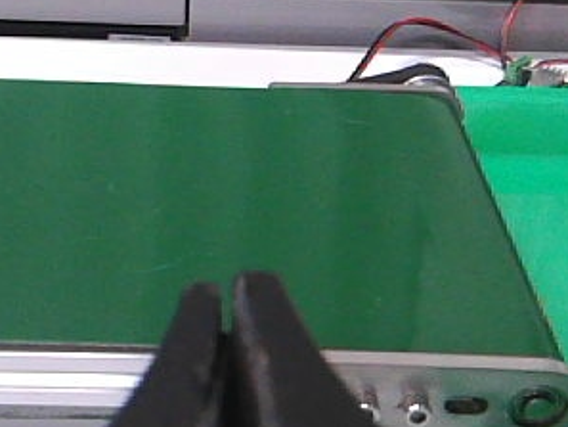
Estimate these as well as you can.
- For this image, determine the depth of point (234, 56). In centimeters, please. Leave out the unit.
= 51.6
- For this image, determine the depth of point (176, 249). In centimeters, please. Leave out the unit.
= 28.8
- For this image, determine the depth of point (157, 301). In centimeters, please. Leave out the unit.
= 26.9
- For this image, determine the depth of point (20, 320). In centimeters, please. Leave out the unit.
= 26.0
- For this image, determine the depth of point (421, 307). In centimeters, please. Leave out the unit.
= 27.3
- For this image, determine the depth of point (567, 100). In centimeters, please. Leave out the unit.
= 43.7
